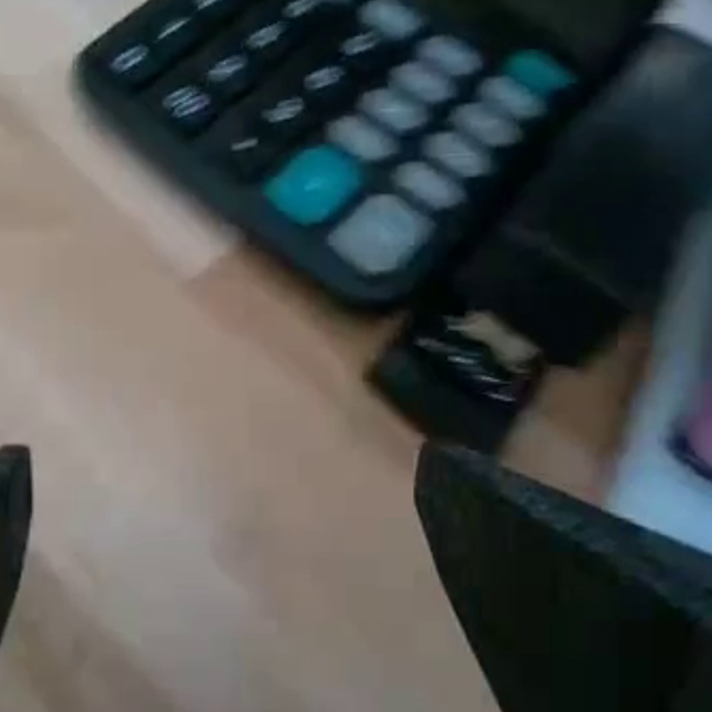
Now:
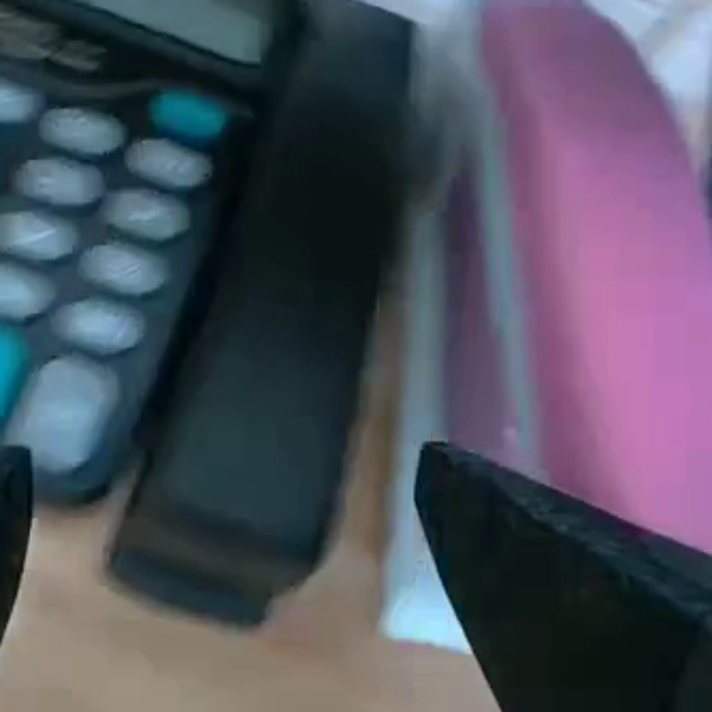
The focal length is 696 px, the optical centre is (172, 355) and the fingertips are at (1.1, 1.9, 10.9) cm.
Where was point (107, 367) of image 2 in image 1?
[424, 215]
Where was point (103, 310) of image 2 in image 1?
[433, 174]
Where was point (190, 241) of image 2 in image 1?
[513, 154]
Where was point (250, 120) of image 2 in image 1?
[580, 91]
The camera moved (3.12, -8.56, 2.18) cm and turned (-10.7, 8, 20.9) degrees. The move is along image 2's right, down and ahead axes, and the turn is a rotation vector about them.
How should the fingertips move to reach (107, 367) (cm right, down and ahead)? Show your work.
Match in image 1: (424, 215)
Lens distortion: small
With the camera's turn undone = (424, 215) rotated by (10.7, -8, -20.9) degrees = (242, 15)
Shift in y = 15 - 367 = -352 px
Pixels from centre = 15 - 355 = -340 px
Depth = (focal length * move down - pixels from centre * move ahead) / shift = (696 * (-8.56) - (-340) * 2.18) / (-352) = (-5957.76 - (-741.2)) / (-352) = -5216.56 / (-352) = 14.8 cm
Right of the camera = (x - centre x) * depth / focal length = (107 - 172) * 14.8 / 696 = -1.4 cm
Down from the camera = (y - centre y) * depth / focal length = (367 - 355) * 14.8 / 696 = 0.3 cm
Offset = (right, down, depth) - fingertips = (-1.4, 0.3, 14.8) - (1.1, 1.9, 10.9) = (-2.5, -1.6, 3.9) cm
Between the fingers? no
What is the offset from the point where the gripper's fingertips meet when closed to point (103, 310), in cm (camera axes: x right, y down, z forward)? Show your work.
Match in image 1: (433, 174)
Lens distortion: small
With the camera's turn undone = (433, 174) rotated by (10.7, -8, -20.9) degrees = (237, -31)
Shift in y = -31 - 310 = -341 px
Pixels from centre = -31 - 355 = -386 px
Depth = (focal length * move down - pixels from centre * move ahead) / shift = (696 * (-8.56) - (-386) * 2.18) / (-341) = (-5957.76 - (-841.48)) / (-341) = -5116.28 / (-341) = 15.0 cm
Right of the camera = (x - centre x) * depth / focal length = (103 - 172) * 15.0 / 696 = -1.5 cm
Down from the camera = (y - centre y) * depth / focal length = (310 - 355) * 15.0 / 696 = -1.0 cm
Offset = (right, down, depth) - fingertips = (-1.5, -1.0, 15.0) - (1.1, 1.9, 10.9) = (-2.6, -2.9, 4.1) cm
Between the fingers? no
